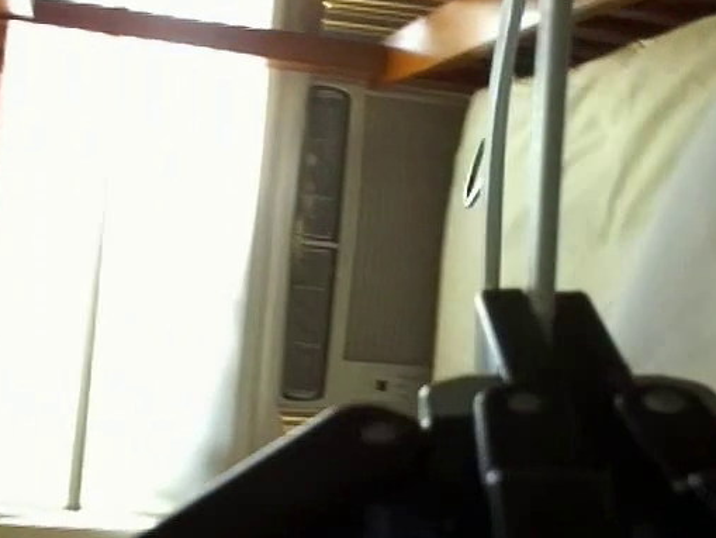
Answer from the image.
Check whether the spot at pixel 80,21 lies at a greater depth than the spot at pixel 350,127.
nope

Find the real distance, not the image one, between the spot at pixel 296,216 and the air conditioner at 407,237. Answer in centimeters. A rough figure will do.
17 cm

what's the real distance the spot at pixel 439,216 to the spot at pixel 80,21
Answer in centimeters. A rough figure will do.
59 cm

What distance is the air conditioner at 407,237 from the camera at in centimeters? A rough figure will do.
155 cm

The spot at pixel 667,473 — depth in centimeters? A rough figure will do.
11 cm

